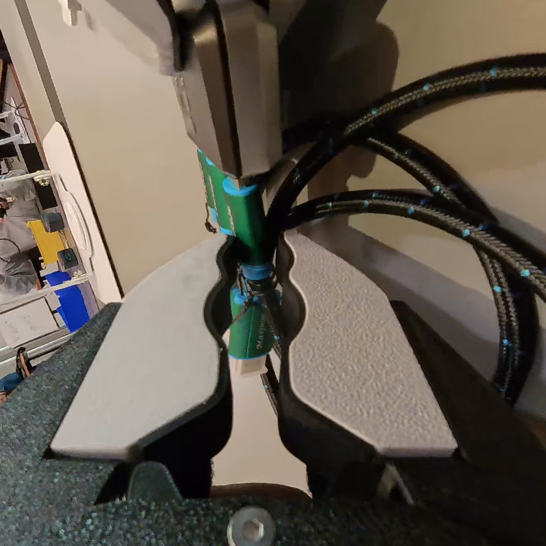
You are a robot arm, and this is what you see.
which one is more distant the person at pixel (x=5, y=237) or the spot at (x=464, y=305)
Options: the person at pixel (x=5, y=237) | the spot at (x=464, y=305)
the person at pixel (x=5, y=237)
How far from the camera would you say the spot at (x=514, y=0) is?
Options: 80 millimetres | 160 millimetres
80 millimetres
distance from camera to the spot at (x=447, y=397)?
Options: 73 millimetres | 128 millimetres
73 millimetres
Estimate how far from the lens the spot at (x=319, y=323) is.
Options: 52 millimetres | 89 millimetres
89 millimetres
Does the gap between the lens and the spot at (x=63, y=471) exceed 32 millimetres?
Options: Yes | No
Yes
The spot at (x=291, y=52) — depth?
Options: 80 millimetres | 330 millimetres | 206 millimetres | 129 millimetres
129 millimetres
